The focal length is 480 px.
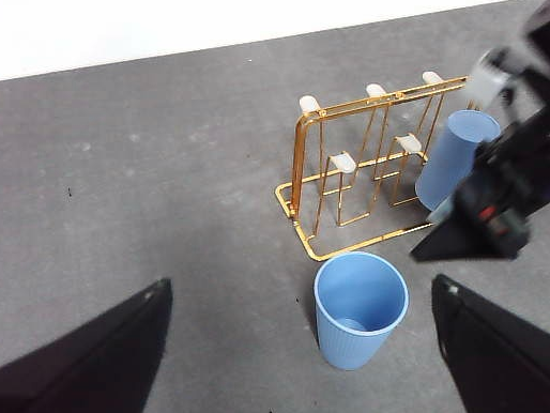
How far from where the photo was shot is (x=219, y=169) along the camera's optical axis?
0.69 metres

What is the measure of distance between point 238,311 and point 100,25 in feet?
1.75

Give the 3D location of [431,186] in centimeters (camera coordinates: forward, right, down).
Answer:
(57.5, 18.9, -2.4)

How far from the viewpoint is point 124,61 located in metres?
0.86

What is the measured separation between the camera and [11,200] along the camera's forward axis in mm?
648

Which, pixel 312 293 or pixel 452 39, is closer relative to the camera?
pixel 312 293

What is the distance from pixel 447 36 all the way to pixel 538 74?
0.64m

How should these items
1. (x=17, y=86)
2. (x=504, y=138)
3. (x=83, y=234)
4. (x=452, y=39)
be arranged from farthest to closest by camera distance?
1. (x=452, y=39)
2. (x=17, y=86)
3. (x=83, y=234)
4. (x=504, y=138)

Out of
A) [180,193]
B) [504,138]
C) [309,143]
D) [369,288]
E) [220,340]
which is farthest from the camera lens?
[309,143]

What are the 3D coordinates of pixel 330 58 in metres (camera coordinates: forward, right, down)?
(0.863, 0.099, -0.267)

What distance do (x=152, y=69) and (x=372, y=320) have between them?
59.1 cm

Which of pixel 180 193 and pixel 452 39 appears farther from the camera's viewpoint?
pixel 452 39

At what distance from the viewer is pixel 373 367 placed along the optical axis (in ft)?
1.65

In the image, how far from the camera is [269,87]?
0.82 metres

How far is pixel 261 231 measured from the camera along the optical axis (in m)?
0.62

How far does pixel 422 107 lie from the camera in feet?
2.55

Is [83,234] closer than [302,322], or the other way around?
[302,322]

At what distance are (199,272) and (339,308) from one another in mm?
174

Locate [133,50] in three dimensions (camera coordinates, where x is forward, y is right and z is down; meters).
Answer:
(0.843, -0.242, -0.267)

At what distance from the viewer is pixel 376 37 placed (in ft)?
2.98

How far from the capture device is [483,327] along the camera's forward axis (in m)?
0.10

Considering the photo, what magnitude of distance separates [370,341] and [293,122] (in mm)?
425

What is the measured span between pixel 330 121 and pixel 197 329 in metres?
0.39
